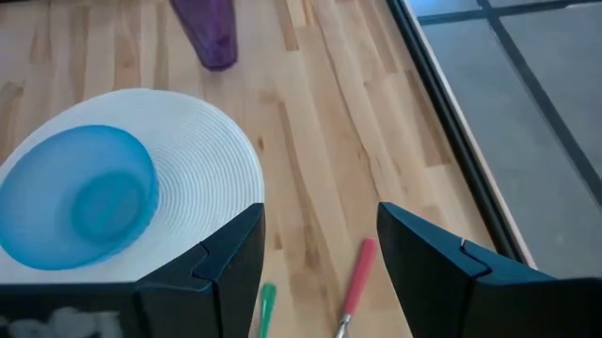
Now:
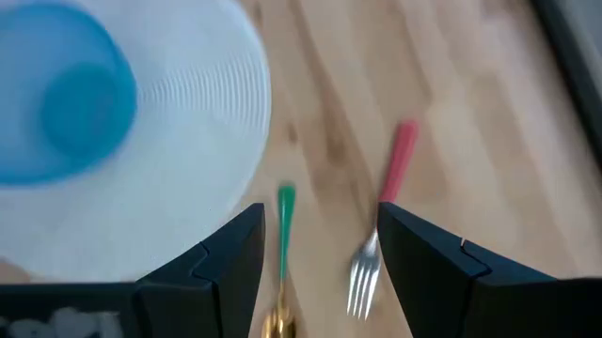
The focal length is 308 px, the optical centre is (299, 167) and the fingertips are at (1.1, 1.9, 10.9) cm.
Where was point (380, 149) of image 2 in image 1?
[346, 263]
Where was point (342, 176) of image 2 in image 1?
[315, 281]
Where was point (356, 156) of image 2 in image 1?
[328, 265]
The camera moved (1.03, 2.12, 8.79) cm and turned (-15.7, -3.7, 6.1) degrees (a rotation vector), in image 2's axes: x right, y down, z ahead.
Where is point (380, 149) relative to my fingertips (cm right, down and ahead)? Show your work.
Same point in image 1: (346, 263)
Lens distortion: small, but there's too little parallax to triangulate reliably
Estimated depth ~ 31.2 cm
Right of the camera = (x - centre x) * depth / focal length = (380 - 299) * 31.2 / 308 = 8.2 cm
Down from the camera = (y - centre y) * depth / focal length = (149 - 167) * 31.2 / 308 = -1.8 cm
Offset = (right, down, depth) - fingertips = (8.2, -1.8, 31.2) - (1.1, 1.9, 10.9) = (7.1, -3.7, 20.3) cm
Would the fingertips close on that exact spot? no
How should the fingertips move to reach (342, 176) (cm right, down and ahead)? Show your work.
Same point in image 1: (315, 281)
Lens distortion: small, but there's too little parallax to triangulate reliably
Estimated depth ~ 31.1 cm
Right of the camera = (x - centre x) * depth / focal length = (342 - 299) * 31.1 / 308 = 4.3 cm
Down from the camera = (y - centre y) * depth / focal length = (176 - 167) * 31.1 / 308 = 0.9 cm
Offset = (right, down, depth) - fingertips = (4.3, 0.9, 31.1) - (1.1, 1.9, 10.9) = (3.2, -1.0, 20.2) cm
Would the fingertips close on that exact spot? no
